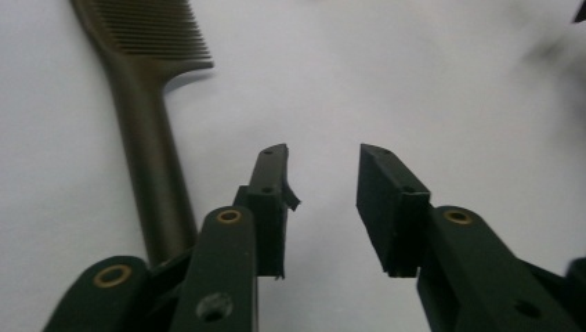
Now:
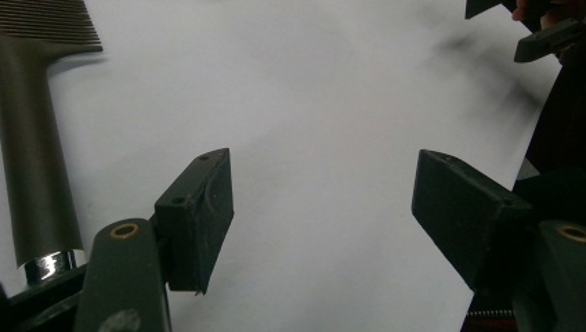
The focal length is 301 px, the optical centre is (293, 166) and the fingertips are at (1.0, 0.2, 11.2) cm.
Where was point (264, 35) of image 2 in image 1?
[363, 44]
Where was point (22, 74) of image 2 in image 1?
[141, 91]
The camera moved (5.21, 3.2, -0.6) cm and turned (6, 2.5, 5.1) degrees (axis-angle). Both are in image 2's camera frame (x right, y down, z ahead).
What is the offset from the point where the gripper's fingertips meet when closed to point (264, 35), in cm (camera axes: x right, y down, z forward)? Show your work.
Match in image 1: (363, 44)
Lens distortion: small
With the camera's turn undone = (363, 44) rotated by (-6, -2.5, -5.1) degrees = (338, 75)
Shift in x = 338 - 264 = 74 px
Pixels from centre = 338 - 293 = 45 px
Depth = (focal length * move right - pixels from centre * move ahead) / shift = (301 * 5.21 - 45 * (-0.6)) / 74 = (1568.21 - (-27)) / 74 = 1595.21 / 74 = 21.6 cm
Right of the camera = (x - centre x) * depth / focal length = (264 - 293) * 21.6 / 301 = -2.1 cm
Down from the camera = (y - centre y) * depth / focal length = (35 - 166) * 21.6 / 301 = -9.4 cm
From the fingertips = (right, down, depth) - fingertips = (-2.1, -9.4, 21.6) - (1.0, 0.2, 11.2) = (-3.1, -9.6, 10.4) cm
Between the fingers? no
